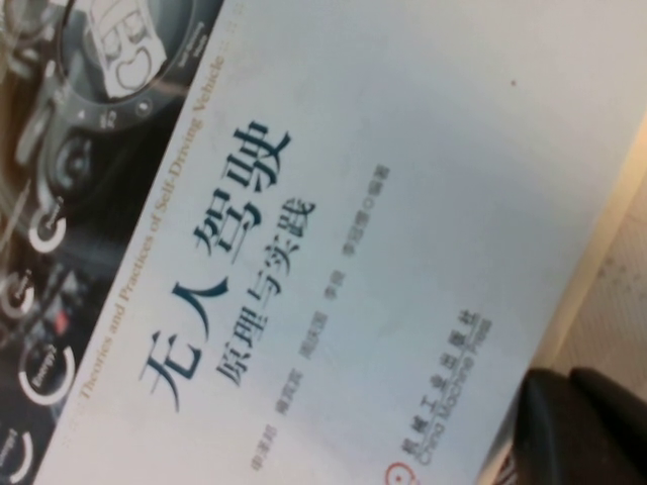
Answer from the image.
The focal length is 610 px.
<question>Which object has the greater depth, the spot at (272,54) or the spot at (540,460)?
a: the spot at (540,460)
b: the spot at (272,54)</question>
<answer>b</answer>
<question>the camera and the spot at (322,198) less than 100 mm apart?
a: No
b: Yes</question>
<answer>a</answer>
<question>For this image, determine the depth of the spot at (264,146).
a: 140 mm
b: 260 mm
c: 75 mm</question>
<answer>a</answer>
<question>Compute the depth of the spot at (373,209) in camera coordinates.
a: 81 mm
b: 127 mm
c: 200 mm
d: 52 mm</question>
<answer>b</answer>
